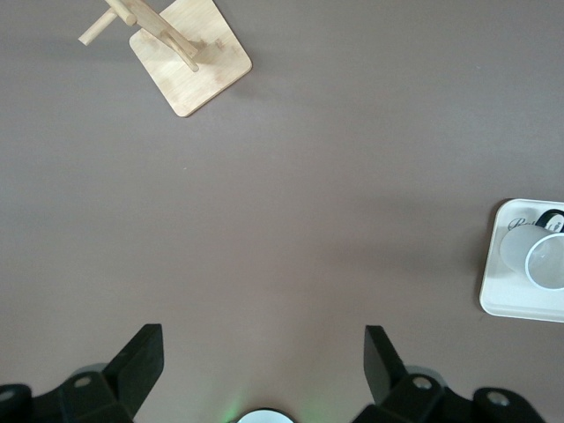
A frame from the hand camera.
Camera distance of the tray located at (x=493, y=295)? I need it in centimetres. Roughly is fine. 63 centimetres
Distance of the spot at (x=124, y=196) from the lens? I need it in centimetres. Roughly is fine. 65 centimetres
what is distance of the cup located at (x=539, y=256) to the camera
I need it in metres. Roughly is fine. 0.61 metres
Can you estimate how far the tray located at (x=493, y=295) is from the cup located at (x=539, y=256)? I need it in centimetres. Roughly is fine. 11 centimetres
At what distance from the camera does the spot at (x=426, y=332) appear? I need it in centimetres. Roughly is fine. 65 centimetres
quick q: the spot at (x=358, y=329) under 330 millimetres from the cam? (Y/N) N
